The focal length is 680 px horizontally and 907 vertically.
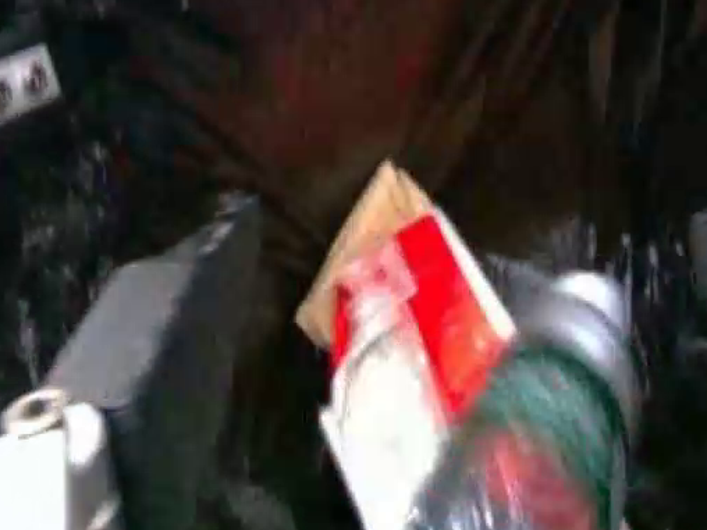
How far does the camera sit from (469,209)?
33.0cm

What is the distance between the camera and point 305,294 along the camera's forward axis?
0.32 metres

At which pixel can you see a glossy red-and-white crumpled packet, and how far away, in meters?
(433, 313), 0.290 meters

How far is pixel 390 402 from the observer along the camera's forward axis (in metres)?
0.28

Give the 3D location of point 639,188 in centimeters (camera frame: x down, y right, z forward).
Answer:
(-2.8, 14.2, 32.1)

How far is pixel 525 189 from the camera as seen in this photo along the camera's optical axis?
12.98 inches

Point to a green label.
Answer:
(562, 404)

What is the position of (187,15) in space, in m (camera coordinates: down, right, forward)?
(-0.068, -0.059, 0.249)

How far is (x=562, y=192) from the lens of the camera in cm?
32.9

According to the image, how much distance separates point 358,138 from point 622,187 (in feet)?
0.43

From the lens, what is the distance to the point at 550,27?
313 millimetres

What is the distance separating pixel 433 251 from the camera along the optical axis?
300mm

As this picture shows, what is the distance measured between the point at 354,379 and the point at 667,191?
0.544 feet

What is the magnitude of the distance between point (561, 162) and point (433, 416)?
0.12 m

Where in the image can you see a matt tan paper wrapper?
(370, 233)

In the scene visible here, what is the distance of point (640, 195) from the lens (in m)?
0.32

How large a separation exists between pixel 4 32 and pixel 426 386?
176mm
